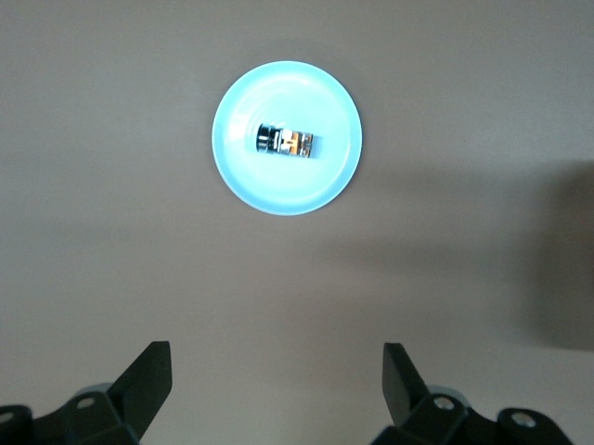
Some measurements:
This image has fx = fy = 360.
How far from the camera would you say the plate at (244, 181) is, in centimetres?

Roughly 46.8 cm.

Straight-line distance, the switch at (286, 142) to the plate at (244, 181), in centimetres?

Roughly 8.0 cm.

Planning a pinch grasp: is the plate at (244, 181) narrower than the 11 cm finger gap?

No.

